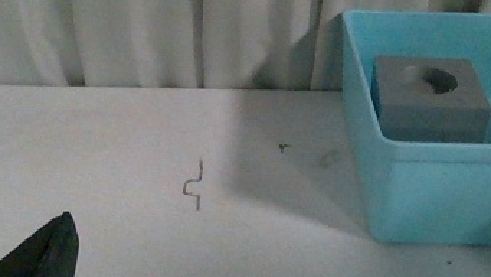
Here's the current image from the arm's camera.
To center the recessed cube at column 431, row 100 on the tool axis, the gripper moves 6 in to the right and 7 in down.
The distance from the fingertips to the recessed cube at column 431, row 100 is 16 in.
